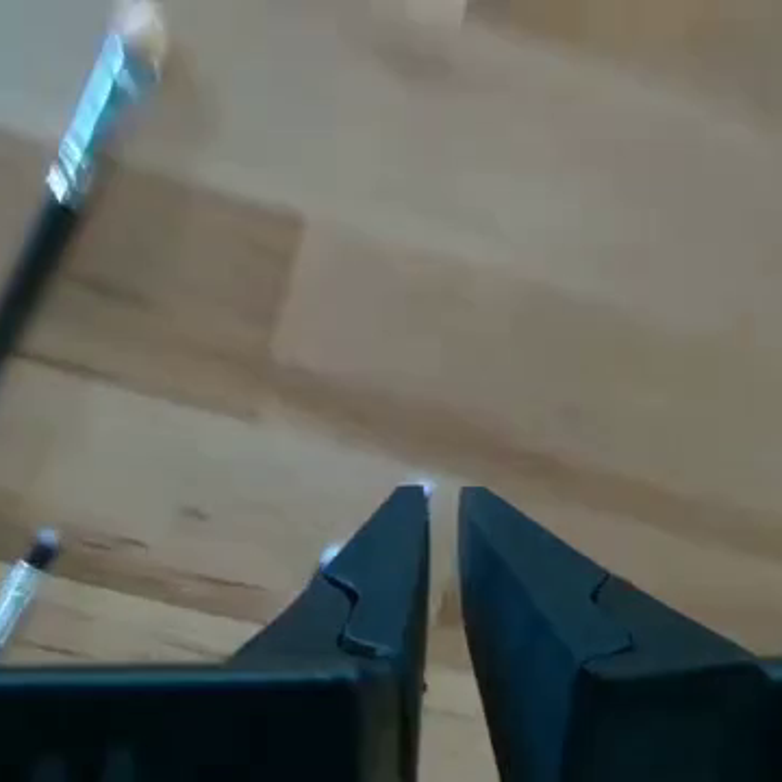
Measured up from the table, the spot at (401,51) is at 0.0 centimeters.
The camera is 14.4 centimeters above the table.
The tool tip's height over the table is 4.1 centimeters.
